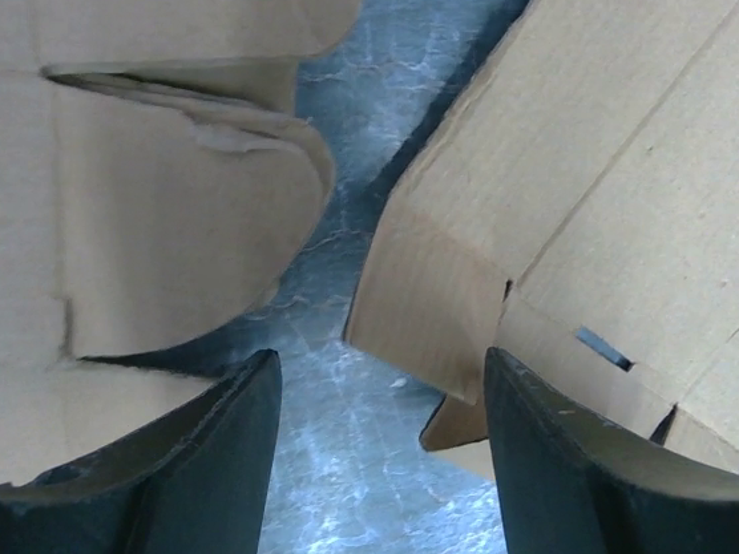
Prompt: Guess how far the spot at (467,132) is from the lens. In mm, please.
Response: 146 mm

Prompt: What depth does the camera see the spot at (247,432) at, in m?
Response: 0.111 m

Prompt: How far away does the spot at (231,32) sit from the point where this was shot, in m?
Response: 0.103 m

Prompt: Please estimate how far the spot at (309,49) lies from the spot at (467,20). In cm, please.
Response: 4.9 cm

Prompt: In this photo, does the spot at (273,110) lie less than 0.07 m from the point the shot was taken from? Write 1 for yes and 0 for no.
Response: 0

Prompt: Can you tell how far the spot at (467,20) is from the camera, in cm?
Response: 13.7 cm

